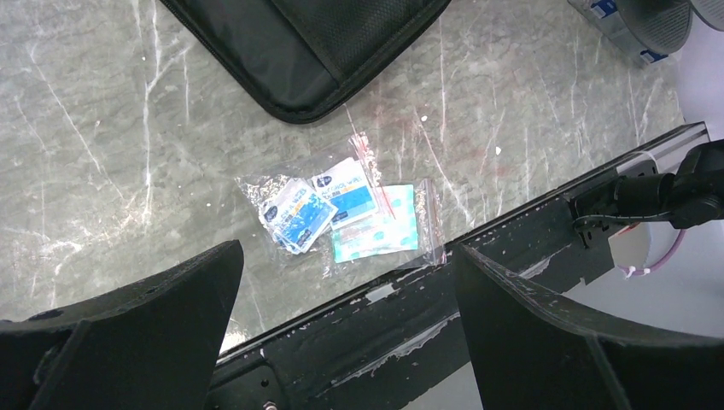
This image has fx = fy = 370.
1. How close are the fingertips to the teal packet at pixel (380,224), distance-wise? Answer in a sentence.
The distance separating the teal packet at pixel (380,224) from the fingertips is 210 millimeters.
